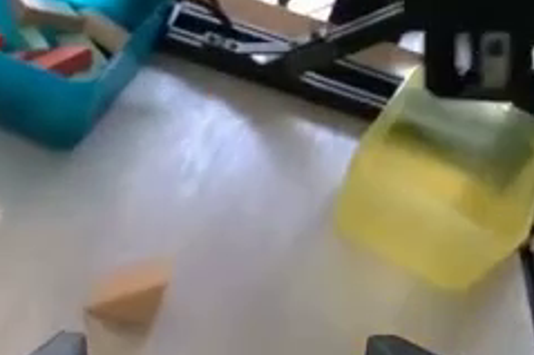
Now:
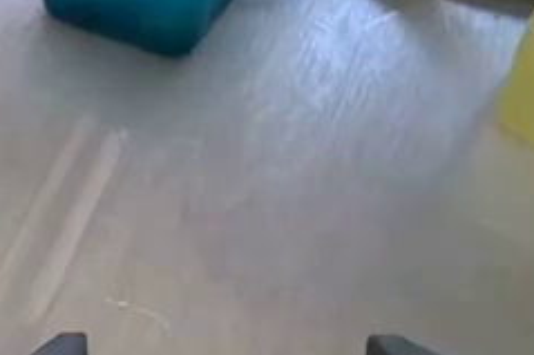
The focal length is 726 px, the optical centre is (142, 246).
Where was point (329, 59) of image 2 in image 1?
[196, 158]
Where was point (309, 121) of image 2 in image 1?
[176, 213]
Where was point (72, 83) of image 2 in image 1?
out of view
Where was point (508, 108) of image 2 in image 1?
[340, 211]
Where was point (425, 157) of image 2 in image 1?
[272, 249]
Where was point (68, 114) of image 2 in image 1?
out of view
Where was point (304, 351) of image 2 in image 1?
out of view
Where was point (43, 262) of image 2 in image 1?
out of view
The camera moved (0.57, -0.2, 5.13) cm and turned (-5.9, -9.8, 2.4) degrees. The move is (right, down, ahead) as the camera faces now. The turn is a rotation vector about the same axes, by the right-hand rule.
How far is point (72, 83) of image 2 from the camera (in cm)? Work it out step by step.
Match in image 1: out of view, so can't triangulate
Depth by eye ≈ 45.4 cm
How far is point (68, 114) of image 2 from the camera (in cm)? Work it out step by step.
Match in image 1: out of view, so can't triangulate
Depth by eye ≈ 43.6 cm
